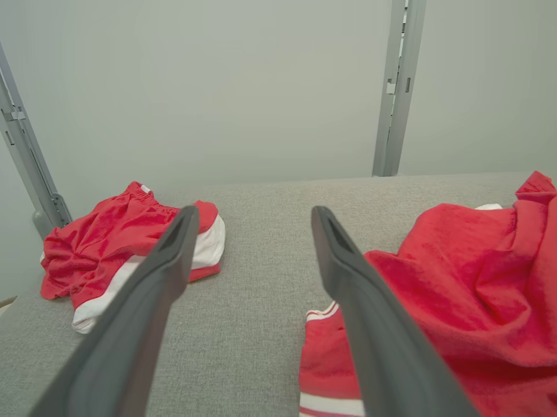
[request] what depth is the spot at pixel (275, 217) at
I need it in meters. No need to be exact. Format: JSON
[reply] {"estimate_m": 0.39}
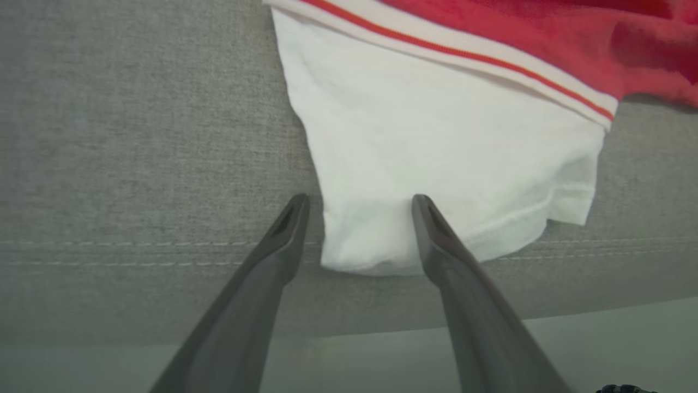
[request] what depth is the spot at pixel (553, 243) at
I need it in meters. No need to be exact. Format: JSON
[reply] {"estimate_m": 0.13}
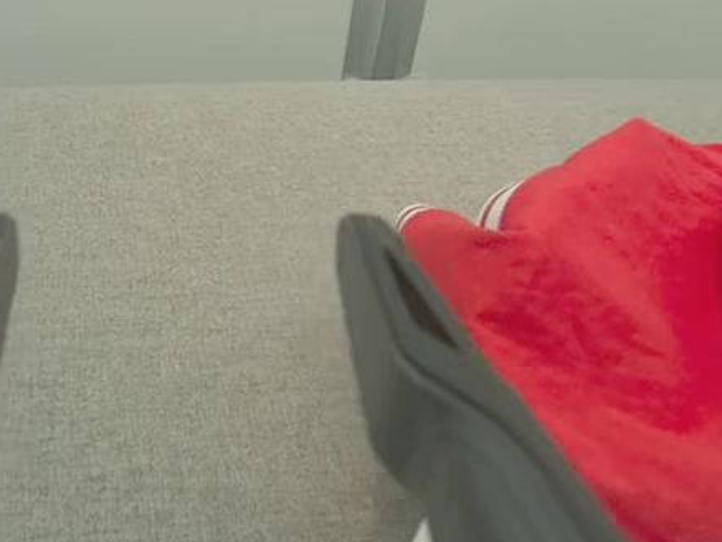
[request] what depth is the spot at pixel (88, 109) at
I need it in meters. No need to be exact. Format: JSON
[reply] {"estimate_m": 0.41}
